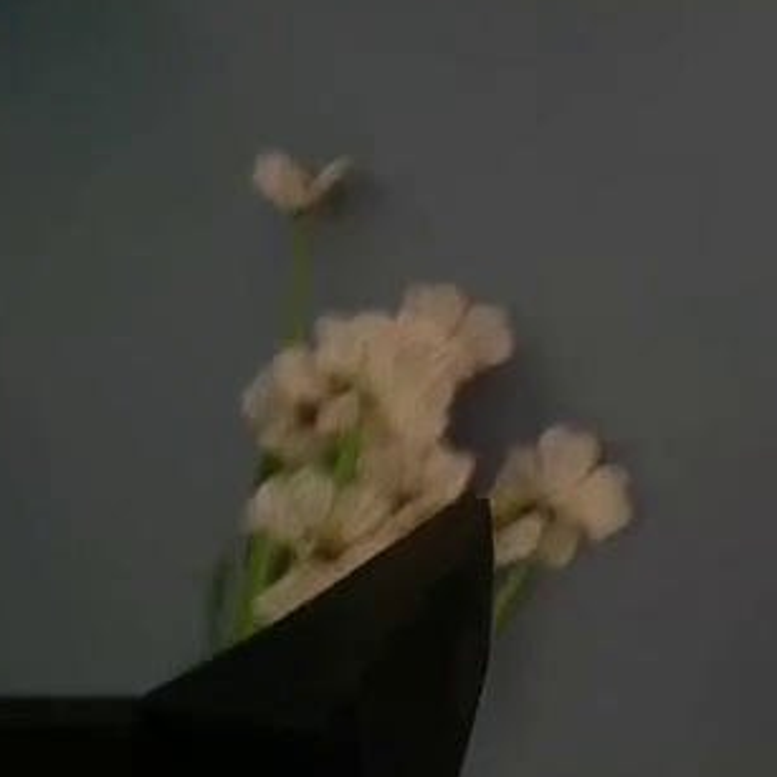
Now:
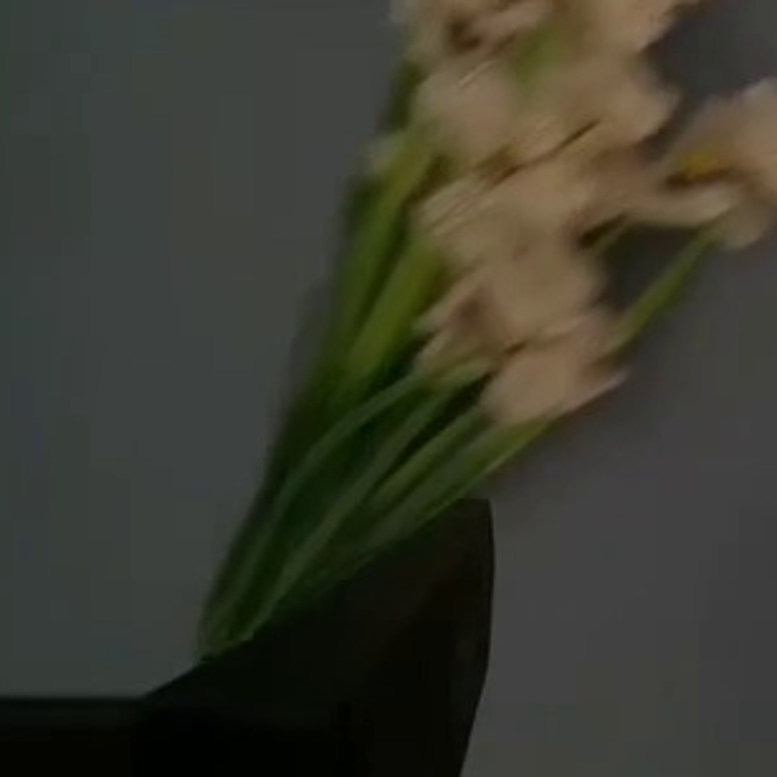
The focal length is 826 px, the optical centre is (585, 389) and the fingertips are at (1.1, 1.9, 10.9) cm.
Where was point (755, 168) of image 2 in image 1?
[558, 501]
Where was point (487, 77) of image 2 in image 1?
[312, 473]
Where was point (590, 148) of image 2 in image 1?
[405, 518]
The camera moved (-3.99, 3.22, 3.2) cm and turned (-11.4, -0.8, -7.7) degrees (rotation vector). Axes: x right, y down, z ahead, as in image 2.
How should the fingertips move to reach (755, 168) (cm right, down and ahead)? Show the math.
Match in image 1: (558, 501)
Lens distortion: small
With the camera's turn undone = (558, 501) rotated by (11.4, 0.8, 7.7) degrees = (566, 333)
Parallax in x = 566 − 755 = -189 px
Pixels from centre = 566 − 585 = -19 px
Depth = (focal length × move right − pixels from centre × move ahead) / parallax = (826 × (-3.99) − (-19) × 3.2) / (-189) = (-3295.74 − (-60.8)) / (-189) = -3234.94 / (-189) = 17.1 cm
Right of the camera = (x − centre x) × depth / focal length = (755 − 585) × 17.1 / 826 = 3.5 cm
Down from the camera = (y − centre y) × depth / focal length = (168 − 389) × 17.1 / 826 = -4.6 cm
Offset = (right, down, depth) − fingertips = (3.5, -4.6, 17.1) − (1.1, 1.9, 10.9) = (2.4, -6.5, 6.2) cm
Between the fingers? no
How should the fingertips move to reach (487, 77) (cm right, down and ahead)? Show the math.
Match in image 1: (312, 473)
Lens distortion: small
With the camera's turn undone = (312, 473) rotated by (11.4, 0.8, 7.7) degrees = (326, 272)
Parallax in y = 272 − 77 = 195 px
Pixels from centre = 272 − 389 = -117 px
Depth = (focal length × move down − pixels from centre × move ahead) / parallax = (826 × 3.22 − (-117) × 3.2) / 195 = (2659.72 − (-374.4)) / 195 = 3034.12 / 195 = 15.6 cm
Right of the camera = (x − centre x) × depth / focal length = (487 − 585) × 15.6 / 826 = -1.9 cm
Down from the camera = (y − centre y) × depth / focal length = (77 − 389) × 15.6 / 826 = -5.9 cm
Offset = (right, down, depth) − fingertips = (-1.9, -5.9, 15.6) − (1.1, 1.9, 10.9) = (-3.0, -7.8, 4.7) cm
Between the fingers? no
